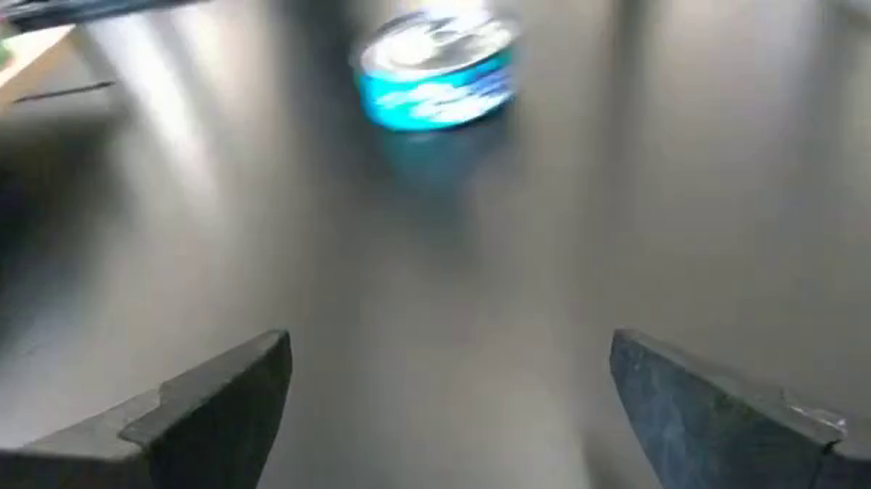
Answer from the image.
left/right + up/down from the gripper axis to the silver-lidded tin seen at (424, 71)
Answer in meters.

The gripper should go 0.004 meters to the left and 0.067 meters up.

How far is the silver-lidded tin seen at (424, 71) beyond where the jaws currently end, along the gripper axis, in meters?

About 0.158 meters along the axis.

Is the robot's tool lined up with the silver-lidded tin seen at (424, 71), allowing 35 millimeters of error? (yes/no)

No.

